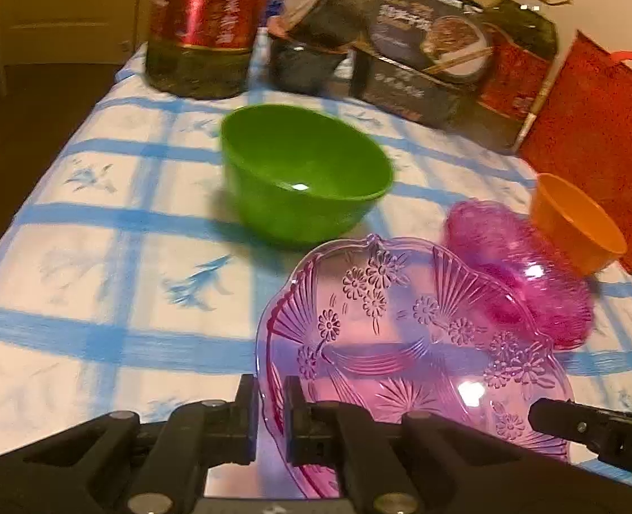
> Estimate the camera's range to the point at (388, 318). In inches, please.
That's 9.2 in.
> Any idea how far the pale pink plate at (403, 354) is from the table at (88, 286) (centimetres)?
~21.9 cm
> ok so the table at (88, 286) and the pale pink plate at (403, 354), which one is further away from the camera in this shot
The table is further.
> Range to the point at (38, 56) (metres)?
1.537 m or so.
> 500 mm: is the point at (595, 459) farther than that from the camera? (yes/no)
no
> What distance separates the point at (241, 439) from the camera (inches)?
3.6 in or so.
